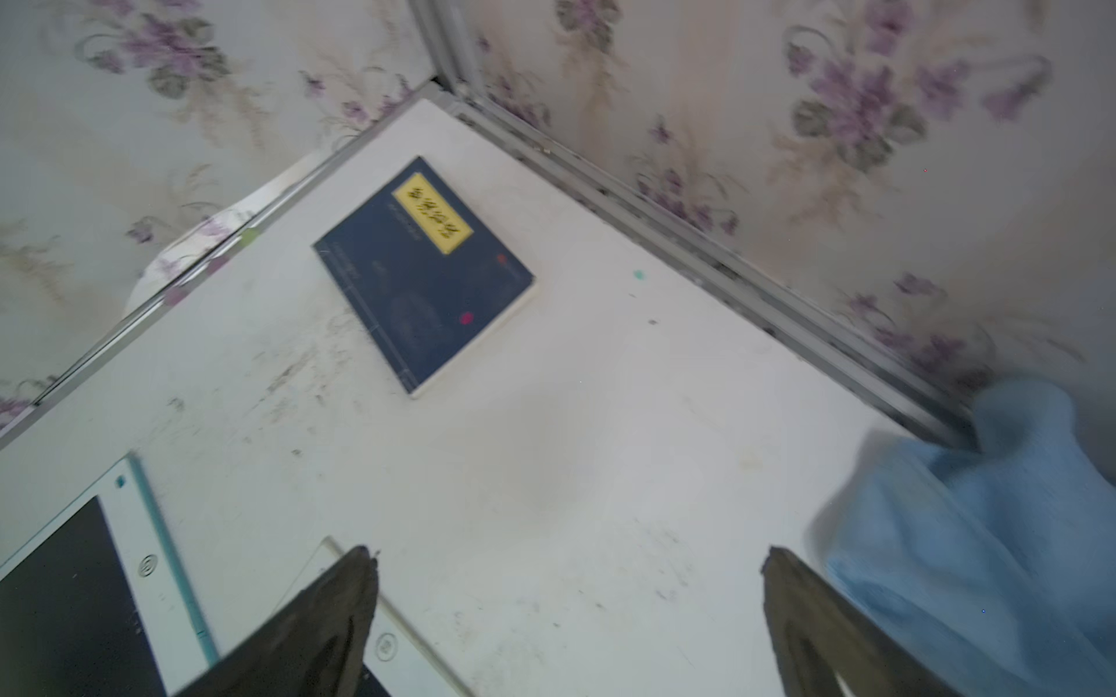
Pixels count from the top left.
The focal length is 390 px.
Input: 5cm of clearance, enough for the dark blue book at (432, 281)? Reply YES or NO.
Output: NO
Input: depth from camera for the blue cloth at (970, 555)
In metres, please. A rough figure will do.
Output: 0.21m
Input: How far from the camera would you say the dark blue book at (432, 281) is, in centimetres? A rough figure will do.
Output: 33cm
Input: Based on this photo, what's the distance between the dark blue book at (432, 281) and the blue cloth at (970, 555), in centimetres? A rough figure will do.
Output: 38cm
